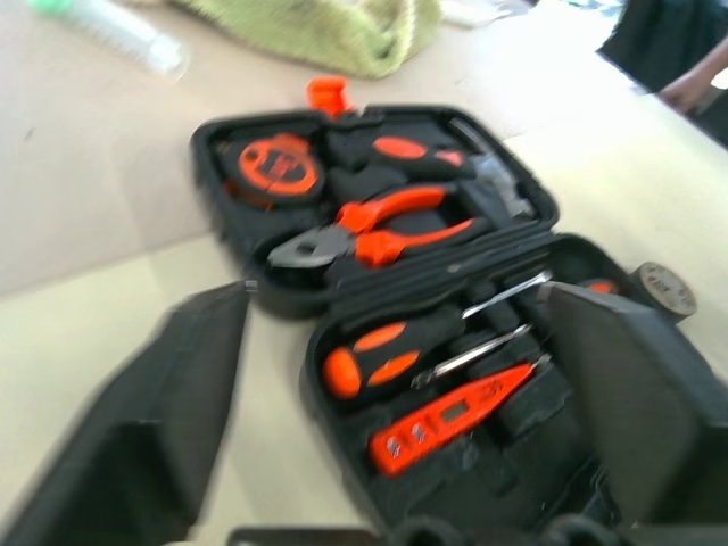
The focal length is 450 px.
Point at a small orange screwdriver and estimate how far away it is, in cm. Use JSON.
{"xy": [453, 416], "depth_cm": 20.3}
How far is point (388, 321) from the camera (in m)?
0.227
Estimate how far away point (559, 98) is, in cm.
51.6
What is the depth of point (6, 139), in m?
0.240
